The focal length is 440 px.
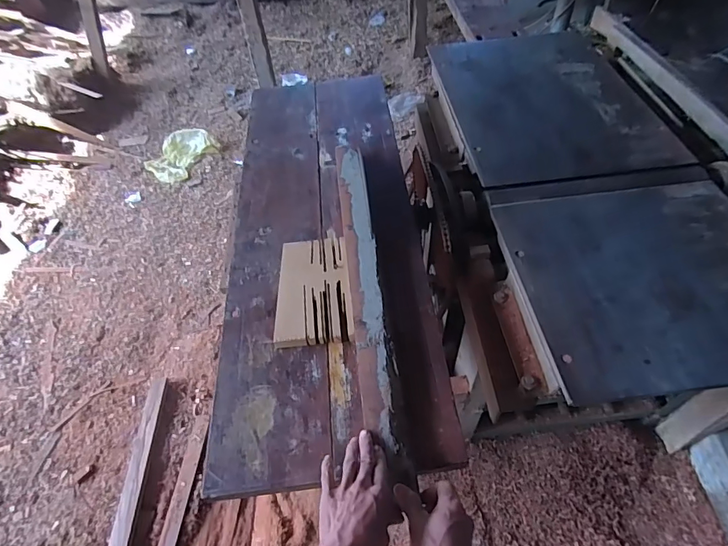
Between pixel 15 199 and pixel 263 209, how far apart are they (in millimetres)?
1986

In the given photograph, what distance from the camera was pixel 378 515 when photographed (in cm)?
49.5

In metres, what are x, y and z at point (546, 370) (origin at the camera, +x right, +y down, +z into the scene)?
(0.313, 0.167, 0.748)

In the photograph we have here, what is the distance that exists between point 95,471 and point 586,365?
4.841ft

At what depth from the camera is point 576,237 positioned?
2.898ft

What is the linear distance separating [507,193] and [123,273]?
166.6 centimetres

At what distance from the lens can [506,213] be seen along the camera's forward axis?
93.0cm

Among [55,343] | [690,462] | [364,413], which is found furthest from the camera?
[55,343]

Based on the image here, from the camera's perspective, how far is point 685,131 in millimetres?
1110

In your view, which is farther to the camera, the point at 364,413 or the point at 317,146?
the point at 317,146

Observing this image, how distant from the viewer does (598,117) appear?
114.0 centimetres

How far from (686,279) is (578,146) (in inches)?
16.91

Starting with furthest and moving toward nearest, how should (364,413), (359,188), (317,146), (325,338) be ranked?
(317,146) → (359,188) → (325,338) → (364,413)

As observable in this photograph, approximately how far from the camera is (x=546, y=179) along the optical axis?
1.04 metres

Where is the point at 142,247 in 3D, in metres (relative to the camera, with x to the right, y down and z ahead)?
(-1.024, -0.116, 2.011)

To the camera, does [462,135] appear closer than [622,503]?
Yes

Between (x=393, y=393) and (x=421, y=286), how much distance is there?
0.22m

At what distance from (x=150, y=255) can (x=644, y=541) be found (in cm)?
208.9

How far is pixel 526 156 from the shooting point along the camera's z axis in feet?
3.46

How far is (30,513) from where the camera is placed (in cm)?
133.4

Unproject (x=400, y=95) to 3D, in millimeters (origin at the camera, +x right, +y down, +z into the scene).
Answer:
(227, -1116, 2744)

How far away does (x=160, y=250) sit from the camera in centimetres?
199.5
